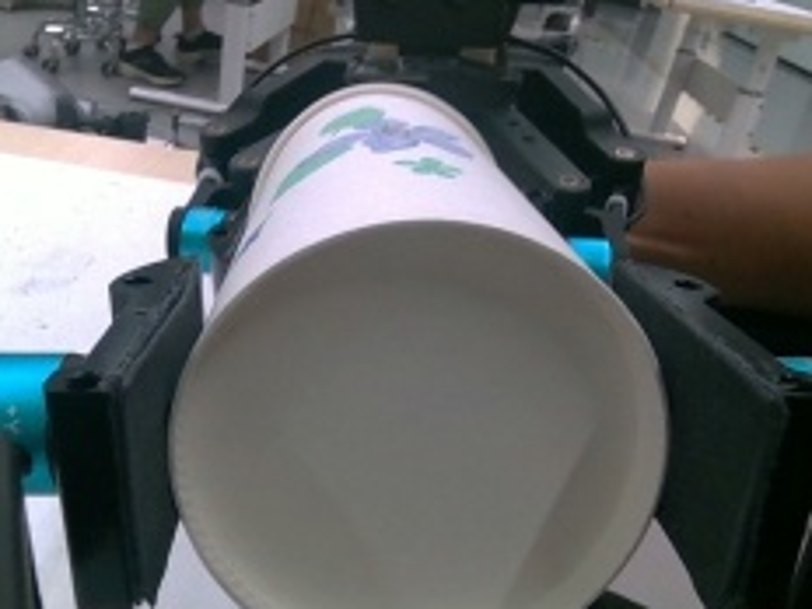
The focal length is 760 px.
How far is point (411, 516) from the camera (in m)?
0.083
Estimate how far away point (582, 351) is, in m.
0.079
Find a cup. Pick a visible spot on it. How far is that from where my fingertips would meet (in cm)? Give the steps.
Where the fingertips would meet: at (401, 357), depth ≈ 11.4 cm
Cup: at (421, 407), depth ≈ 8.0 cm
Ahead = object depth − fingertip depth = 8.0 − 11.4 = -3.4 cm
Right of the fingertips ≈ -0.1 cm
Down from the fingertips ≈ 0.3 cm
Total distance = √(ahead² + right² + down²) = √((-3.4)² + (-0.1)² + 0.3²) = 3.4 cm
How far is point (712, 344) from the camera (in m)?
0.082
